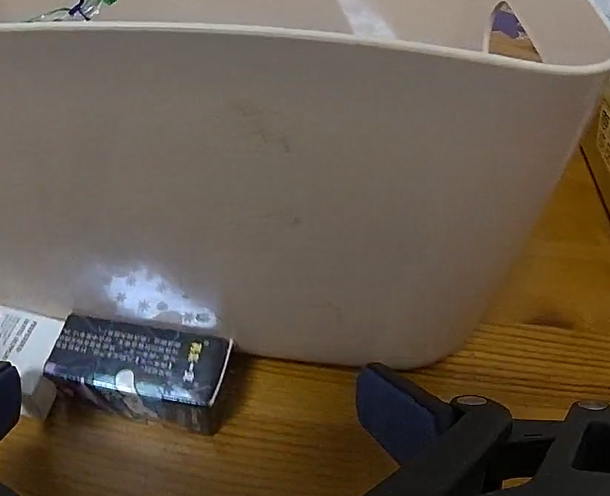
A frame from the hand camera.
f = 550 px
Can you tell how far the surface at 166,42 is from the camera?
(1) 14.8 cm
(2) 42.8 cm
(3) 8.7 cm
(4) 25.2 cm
(3)
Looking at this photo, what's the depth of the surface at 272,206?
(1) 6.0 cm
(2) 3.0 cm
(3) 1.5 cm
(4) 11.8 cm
(4)
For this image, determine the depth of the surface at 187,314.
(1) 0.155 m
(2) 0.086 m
(1)
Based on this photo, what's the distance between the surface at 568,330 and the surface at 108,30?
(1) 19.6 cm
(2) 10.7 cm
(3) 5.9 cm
(1)
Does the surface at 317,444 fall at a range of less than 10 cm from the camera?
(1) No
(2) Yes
(1)
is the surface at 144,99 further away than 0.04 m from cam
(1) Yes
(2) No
(1)
